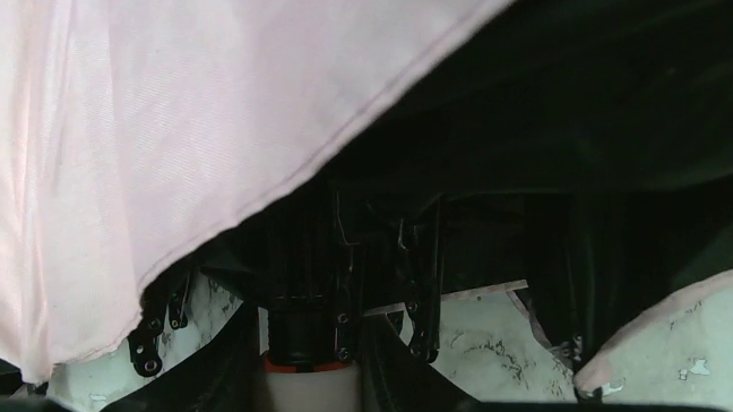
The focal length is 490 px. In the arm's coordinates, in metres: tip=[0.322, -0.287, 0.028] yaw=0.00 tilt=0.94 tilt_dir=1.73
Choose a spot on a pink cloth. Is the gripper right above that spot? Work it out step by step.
Pink cloth: pixel (94, 113)
Spot straight below the gripper: (313, 314)
Gap right in the picture ≈ -0.028 m
Gap up in the picture ≈ 0.042 m
Picture right, in the arm's axes = (cos(yaw), sin(yaw)) = (cos(0.00), sin(0.00)) = (1.000, 0.000)
Picture up, in the arm's axes = (-sin(yaw), cos(yaw)) = (0.000, 1.000)
Move = gap right * picture right + gap up * picture up = -0.028 * (1.000, 0.000) + 0.042 * (0.000, 1.000) = (-0.028, 0.042) m
Goal = tip + move = (0.322, -0.287) + (-0.028, 0.042) = (0.294, -0.245) m
Length of the move = sqrt((-0.028)^2 + 0.042^2) = 0.050 m
Lined up (within 0.02 m)? 0.050 >= 0.02, so no
